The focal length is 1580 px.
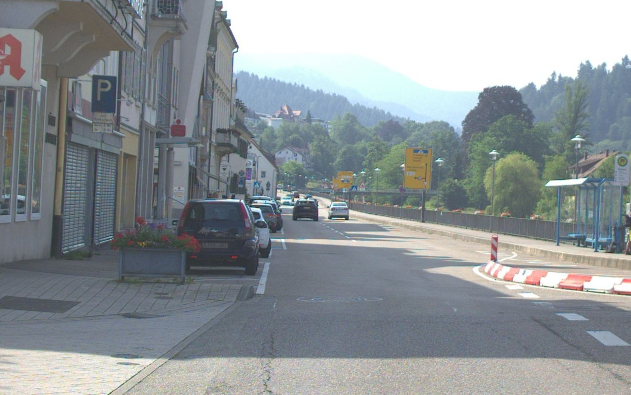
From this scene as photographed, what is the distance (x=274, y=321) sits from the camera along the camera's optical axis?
17.7m

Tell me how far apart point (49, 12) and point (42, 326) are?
766cm

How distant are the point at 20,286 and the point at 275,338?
6.12 metres

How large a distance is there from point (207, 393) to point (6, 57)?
1146 centimetres

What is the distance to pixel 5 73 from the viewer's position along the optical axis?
21916 mm

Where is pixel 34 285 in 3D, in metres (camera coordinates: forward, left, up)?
(20.88, 3.73, -1.17)

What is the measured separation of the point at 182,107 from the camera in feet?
213

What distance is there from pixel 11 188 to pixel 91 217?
9711 mm

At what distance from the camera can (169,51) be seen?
5423cm

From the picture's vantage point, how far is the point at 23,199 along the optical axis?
25417 millimetres

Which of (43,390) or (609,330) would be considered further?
(609,330)

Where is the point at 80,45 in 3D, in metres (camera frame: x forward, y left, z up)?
(27.39, 4.08, 2.62)

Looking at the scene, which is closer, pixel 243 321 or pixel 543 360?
pixel 543 360

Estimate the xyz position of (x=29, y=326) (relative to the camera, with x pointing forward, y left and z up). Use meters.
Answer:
(16.36, 2.98, -1.33)

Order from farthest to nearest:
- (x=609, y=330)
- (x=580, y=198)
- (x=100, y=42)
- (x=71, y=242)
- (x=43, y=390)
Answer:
(x=580, y=198) → (x=71, y=242) → (x=100, y=42) → (x=609, y=330) → (x=43, y=390)

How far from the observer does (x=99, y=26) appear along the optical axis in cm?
2631

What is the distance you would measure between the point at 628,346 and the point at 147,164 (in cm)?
3539

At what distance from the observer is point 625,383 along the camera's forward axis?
12.3 metres

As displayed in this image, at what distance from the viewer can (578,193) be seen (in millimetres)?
61662

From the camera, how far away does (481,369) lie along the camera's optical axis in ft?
42.8

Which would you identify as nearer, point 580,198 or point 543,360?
point 543,360

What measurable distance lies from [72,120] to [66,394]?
775 inches

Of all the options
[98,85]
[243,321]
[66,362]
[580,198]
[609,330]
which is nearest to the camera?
[66,362]
